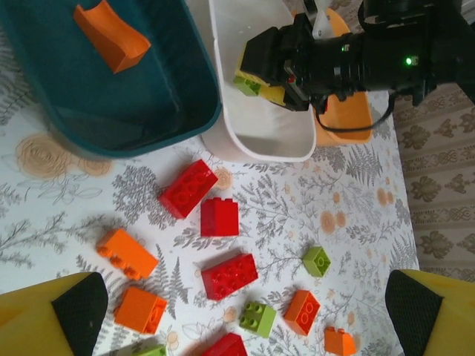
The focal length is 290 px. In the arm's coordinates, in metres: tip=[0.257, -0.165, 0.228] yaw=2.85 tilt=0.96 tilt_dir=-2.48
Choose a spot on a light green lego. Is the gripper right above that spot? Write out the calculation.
Light green lego: pixel (257, 317)
Going straight down, the gripper lands at: (89, 271)
Offset right in the picture ~ 0.177 m
Offset up in the picture ~ -0.054 m
Picture right, in the arm's axes = (cos(yaw), sin(yaw)) = (cos(2.85), sin(2.85)) = (-0.958, 0.287)
Picture up, in the arm's axes = (-sin(yaw), cos(yaw)) = (-0.287, -0.958)
Move = offset right * picture right + offset up * picture up = 0.177 * (-0.958, 0.287) + (-0.054) * (-0.287, -0.958) = (-0.154, 0.103) m
Goal = tip + move = (0.257, -0.165) + (-0.154, 0.103) = (0.103, -0.062) m
Distance to move = sqrt((-0.154)**2 + 0.103**2) = 0.185 m
Lined up (within 0.02 m)? 0.185 >= 0.02, so no
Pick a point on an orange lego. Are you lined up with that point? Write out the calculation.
Orange lego: pixel (128, 256)
Going straight down, the gripper lands at: (89, 271)
Offset right in the picture ~ 0.023 m
Offset up in the picture ~ 0.012 m
Picture right, in the arm's axes = (cos(yaw), sin(yaw)) = (cos(2.85), sin(2.85)) = (-0.958, 0.287)
Picture up, in the arm's axes = (-sin(yaw), cos(yaw)) = (-0.287, -0.958)
Move = offset right * picture right + offset up * picture up = 0.023 * (-0.958, 0.287) + 0.012 * (-0.287, -0.958) = (-0.025, -0.005) m
Goal = tip + move = (0.257, -0.165) + (-0.025, -0.005) = (0.232, -0.170) m
Distance to move = sqrt((-0.025)**2 + (-0.005)**2) = 0.025 m
Lined up (within 0.02 m)? 0.025 >= 0.02, so no
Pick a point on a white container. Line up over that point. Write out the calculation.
White container: pixel (254, 130)
Going straight down, the gripper lands at: (89, 271)
Offset right in the picture ~ 0.193 m
Offset up in the picture ~ 0.188 m
Picture right, in the arm's axes = (cos(yaw), sin(yaw)) = (cos(2.85), sin(2.85)) = (-0.958, 0.287)
Picture up, in the arm's axes = (-sin(yaw), cos(yaw)) = (-0.287, -0.958)
Move = offset right * picture right + offset up * picture up = 0.193 * (-0.958, 0.287) + 0.188 * (-0.287, -0.958) = (-0.239, -0.125) m
Goal = tip + move = (0.257, -0.165) + (-0.239, -0.125) = (0.018, -0.290) m
Distance to move = sqrt((-0.239)**2 + (-0.125)**2) = 0.270 m
Lined up to begin with (within 0.02 m)? 0.270 >= 0.02, so no
